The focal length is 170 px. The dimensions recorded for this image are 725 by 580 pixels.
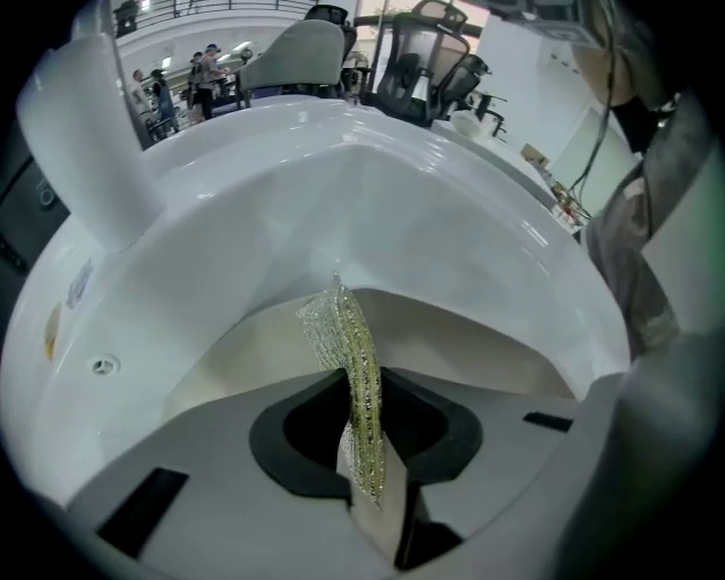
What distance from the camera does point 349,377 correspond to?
0.091 meters

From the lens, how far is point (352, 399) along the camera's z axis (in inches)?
3.43

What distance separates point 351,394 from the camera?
8.8 centimetres

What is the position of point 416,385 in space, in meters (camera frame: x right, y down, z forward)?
(0.026, 0.047, 0.074)

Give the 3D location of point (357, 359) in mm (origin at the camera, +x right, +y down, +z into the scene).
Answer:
(-2, 41, 93)

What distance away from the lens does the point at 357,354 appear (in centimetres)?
9.4

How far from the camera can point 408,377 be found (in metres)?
0.084

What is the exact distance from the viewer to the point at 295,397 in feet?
0.208

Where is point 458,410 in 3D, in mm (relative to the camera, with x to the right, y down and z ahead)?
(35, 45, 50)

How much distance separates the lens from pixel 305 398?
6.3 centimetres

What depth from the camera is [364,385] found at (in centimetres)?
8.8

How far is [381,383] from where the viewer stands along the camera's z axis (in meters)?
0.090
